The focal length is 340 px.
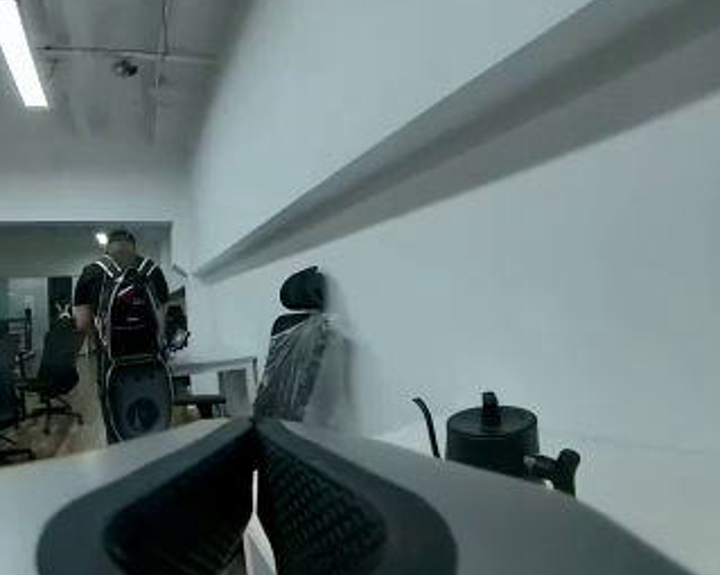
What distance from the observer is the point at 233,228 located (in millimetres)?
2056

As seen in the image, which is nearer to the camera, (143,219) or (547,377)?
(547,377)

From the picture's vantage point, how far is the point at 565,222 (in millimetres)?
709

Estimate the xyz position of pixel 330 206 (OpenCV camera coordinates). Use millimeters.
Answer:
(-117, -344, 1421)

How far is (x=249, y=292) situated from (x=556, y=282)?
2.01 m

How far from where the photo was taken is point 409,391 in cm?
111.3

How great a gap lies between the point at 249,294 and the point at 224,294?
0.70 meters

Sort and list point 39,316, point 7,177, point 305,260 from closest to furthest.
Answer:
point 305,260
point 7,177
point 39,316

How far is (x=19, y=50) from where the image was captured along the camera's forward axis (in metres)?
1.18

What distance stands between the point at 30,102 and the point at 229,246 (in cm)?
216.2

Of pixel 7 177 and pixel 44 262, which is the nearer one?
pixel 7 177

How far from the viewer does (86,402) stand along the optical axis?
329.9cm

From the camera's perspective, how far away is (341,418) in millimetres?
1419

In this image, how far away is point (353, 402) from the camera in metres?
1.35

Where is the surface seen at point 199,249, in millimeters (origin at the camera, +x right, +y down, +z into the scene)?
(-1526, -359, 3002)

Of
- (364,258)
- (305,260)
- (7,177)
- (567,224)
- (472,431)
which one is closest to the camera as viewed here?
(472,431)

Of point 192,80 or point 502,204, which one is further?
point 192,80

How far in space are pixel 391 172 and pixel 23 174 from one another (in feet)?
13.09

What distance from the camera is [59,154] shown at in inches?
104.33

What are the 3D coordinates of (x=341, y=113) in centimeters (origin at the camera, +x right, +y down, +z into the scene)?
(-4.0, -56.8, 104.1)

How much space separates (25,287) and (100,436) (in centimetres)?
390.6

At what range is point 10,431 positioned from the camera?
2030mm

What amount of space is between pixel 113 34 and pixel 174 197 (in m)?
1.92
